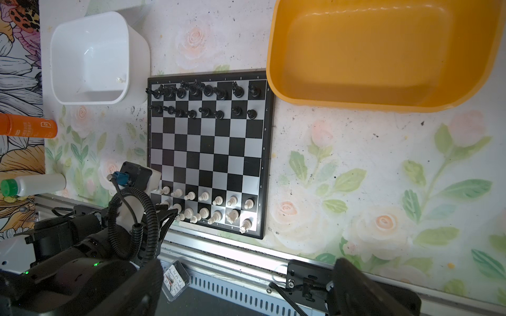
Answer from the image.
Query: fingertips to the board at (208, 153) under 16cm? Return JSON.
Result: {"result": false}
